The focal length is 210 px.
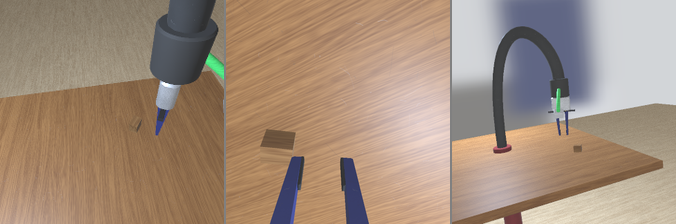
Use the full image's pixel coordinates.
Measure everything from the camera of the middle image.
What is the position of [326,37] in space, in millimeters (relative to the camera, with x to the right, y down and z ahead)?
(-10, -66, 185)

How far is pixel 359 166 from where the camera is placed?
0.914 feet

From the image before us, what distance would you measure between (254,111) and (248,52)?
0.065 m

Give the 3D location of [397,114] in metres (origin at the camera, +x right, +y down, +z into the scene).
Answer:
(0.066, 0.003, 0.235)

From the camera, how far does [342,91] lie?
0.215 metres

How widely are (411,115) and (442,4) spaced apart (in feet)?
0.368

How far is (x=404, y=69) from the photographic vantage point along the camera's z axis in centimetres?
20.6

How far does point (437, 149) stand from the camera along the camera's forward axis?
26.9cm

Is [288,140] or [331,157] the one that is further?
[331,157]

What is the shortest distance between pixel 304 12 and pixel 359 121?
12.6cm

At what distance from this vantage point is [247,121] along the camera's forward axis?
0.751ft

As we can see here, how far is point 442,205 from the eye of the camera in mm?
340

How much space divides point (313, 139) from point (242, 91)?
0.310 feet

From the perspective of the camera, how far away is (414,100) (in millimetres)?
226

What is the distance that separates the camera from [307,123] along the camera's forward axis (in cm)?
23.5
